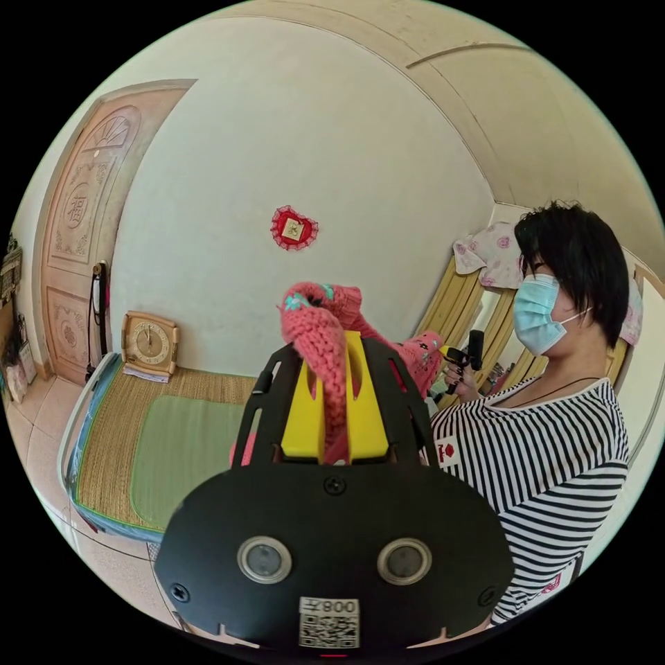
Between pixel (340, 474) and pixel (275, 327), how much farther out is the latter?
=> 1.424 m.
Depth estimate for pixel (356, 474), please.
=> 0.050 m.
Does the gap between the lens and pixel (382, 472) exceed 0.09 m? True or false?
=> False.
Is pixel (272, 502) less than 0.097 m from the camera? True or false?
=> True.
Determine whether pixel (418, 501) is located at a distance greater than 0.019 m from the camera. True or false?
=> True.
